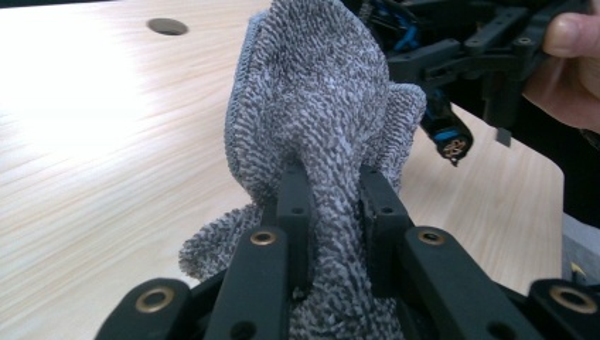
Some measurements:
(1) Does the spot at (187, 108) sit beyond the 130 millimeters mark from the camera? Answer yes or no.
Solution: Yes
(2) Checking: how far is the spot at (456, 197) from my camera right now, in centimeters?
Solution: Close to 31.6 centimeters.
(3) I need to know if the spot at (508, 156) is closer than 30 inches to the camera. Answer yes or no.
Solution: Yes
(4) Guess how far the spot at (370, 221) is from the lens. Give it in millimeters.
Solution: 80 millimeters.
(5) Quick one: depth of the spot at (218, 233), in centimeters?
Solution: Roughly 11.2 centimeters from the viewpoint.
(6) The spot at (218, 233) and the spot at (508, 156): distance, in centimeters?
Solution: Looks like 42.8 centimeters.
